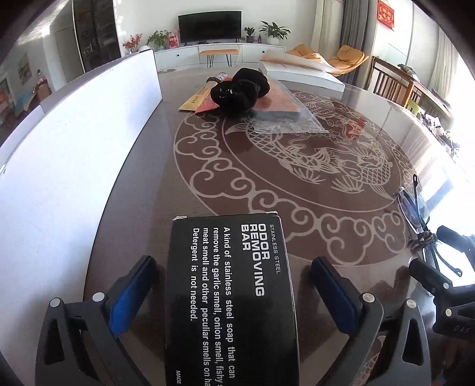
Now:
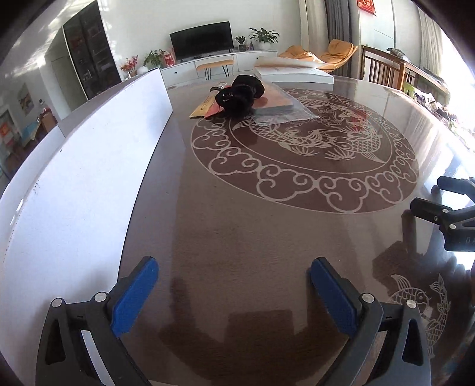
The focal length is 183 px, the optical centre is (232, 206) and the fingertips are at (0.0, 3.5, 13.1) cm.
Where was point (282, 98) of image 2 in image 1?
[288, 102]
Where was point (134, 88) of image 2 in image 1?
[122, 69]
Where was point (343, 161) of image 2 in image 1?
[350, 195]
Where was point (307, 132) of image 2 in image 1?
[313, 150]
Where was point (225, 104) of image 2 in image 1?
[221, 101]
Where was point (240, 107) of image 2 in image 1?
[239, 107]
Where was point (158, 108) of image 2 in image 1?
[144, 94]
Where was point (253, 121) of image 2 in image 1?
[251, 126]
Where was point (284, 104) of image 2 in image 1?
[290, 109]
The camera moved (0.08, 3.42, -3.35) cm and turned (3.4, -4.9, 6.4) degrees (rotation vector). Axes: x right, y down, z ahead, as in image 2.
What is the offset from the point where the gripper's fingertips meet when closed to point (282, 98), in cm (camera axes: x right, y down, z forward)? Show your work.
Match in image 1: (288, 102)
Lens distortion: too large to triangulate
Depth ≈ 26.4 cm
Right of the camera ≈ 8.4 cm
Down from the camera ≈ -18.3 cm
From the fingertips = (right, down, depth) − fingertips = (8.4, -18.3, 26.4) − (0.0, 3.5, 13.1) = (8.4, -21.8, 13.3) cm
If I closed now, would that point be between the fingertips? no
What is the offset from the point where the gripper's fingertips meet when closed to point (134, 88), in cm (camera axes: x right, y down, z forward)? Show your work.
Match in image 1: (122, 69)
Lens distortion: too large to triangulate
Depth ≈ 17.0 cm
Right of the camera ≈ -12.4 cm
Down from the camera ≈ -14.7 cm
From the fingertips = (right, down, depth) − fingertips = (-12.4, -14.7, 17.0) − (0.0, 3.5, 13.1) = (-12.4, -18.2, 3.9) cm
If I closed now, would that point be between the fingertips? no
